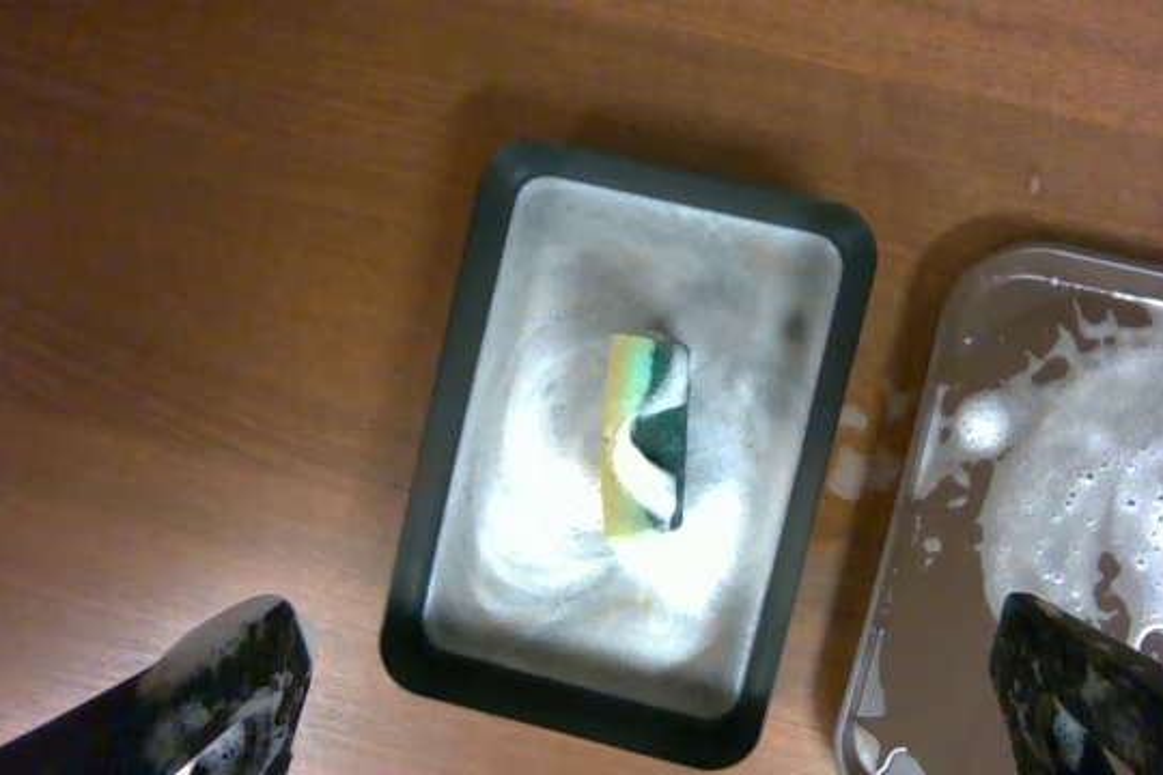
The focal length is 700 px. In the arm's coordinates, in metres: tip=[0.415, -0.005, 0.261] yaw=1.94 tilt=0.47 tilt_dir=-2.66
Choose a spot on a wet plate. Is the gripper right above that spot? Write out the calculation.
Wet plate: at (593, 625)
Spot straight below the gripper: (681, 465)
Offset right in the picture ~ -0.045 m
Offset up in the picture ~ -0.086 m
Picture right, in the arm's axes = (cos(yaw), sin(yaw)) = (cos(1.94), sin(1.94)) = (-0.361, 0.933)
Picture up, in the arm's axes = (-sin(yaw), cos(yaw)) = (-0.933, -0.361)
Move = offset right * picture right + offset up * picture up = -0.045 * (-0.361, 0.933) + (-0.086) * (-0.933, -0.361) = (0.096, -0.011) m
Target = tip + move = (0.415, -0.005) + (0.096, -0.011) = (0.511, -0.016) m
Distance to move = sqrt(0.096**2 + (-0.011)**2) = 0.097 m
Lined up (within 0.02 m)? 0.097 >= 0.02, so no
